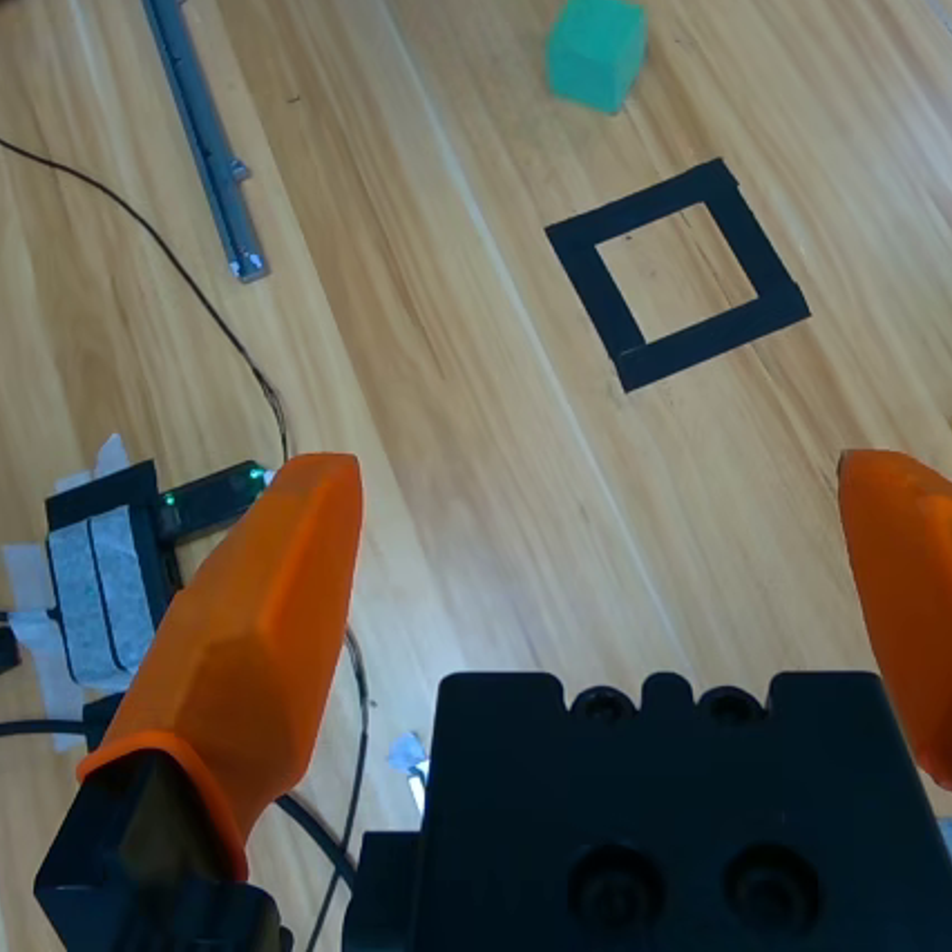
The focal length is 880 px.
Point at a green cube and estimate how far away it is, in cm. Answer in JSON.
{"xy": [600, 34], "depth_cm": 44.7}
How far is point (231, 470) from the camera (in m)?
0.419
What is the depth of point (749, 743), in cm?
7.6
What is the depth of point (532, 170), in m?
0.472
